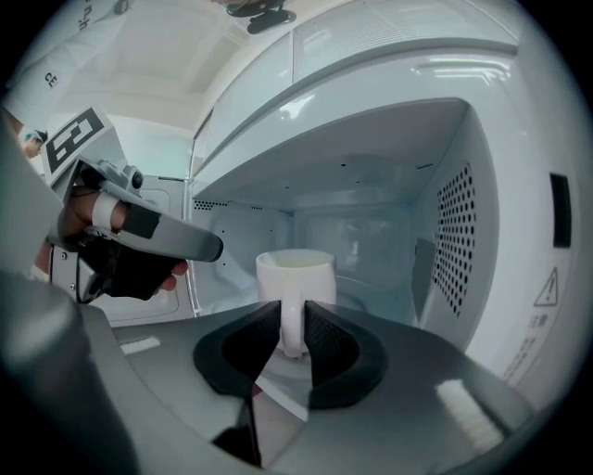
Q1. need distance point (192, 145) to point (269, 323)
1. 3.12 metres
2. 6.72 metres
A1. 1. 3.12 metres

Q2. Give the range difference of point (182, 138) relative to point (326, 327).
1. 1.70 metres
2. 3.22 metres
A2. 1. 1.70 metres

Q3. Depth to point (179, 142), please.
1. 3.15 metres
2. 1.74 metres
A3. 2. 1.74 metres

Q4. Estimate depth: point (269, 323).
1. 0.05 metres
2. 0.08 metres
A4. 2. 0.08 metres

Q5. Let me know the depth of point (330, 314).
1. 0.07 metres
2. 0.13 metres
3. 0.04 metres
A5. 1. 0.07 metres

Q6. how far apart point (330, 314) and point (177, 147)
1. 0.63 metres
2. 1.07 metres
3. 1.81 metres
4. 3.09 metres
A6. 4. 3.09 metres

